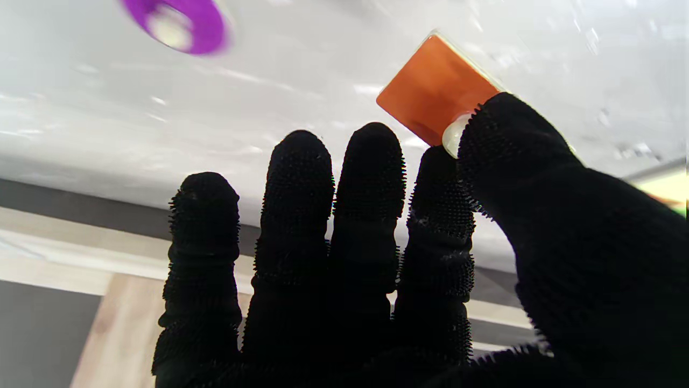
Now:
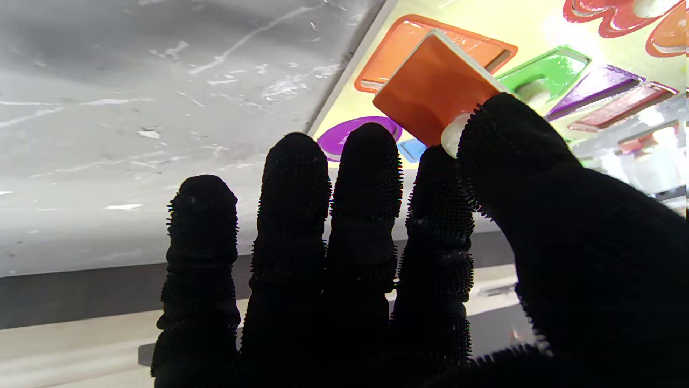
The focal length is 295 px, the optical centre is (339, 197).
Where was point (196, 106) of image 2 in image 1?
hidden
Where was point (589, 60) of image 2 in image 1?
out of view
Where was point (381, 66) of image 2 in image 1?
hidden
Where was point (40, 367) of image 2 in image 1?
hidden
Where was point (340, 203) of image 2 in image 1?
on the gripper
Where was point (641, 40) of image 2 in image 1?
out of view
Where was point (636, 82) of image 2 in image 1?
out of view
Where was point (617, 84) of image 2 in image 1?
out of view
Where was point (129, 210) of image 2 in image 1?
hidden
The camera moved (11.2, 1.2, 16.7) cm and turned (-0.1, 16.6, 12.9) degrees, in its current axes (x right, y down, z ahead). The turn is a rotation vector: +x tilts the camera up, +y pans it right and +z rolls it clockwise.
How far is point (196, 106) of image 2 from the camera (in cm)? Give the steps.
Same point in image 1: hidden, so can't triangulate
Estimated depth ~ 12.3 cm
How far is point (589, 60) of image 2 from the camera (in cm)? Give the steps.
Same point in image 1: out of view, so can't triangulate
Estimated depth ~ 13.5 cm
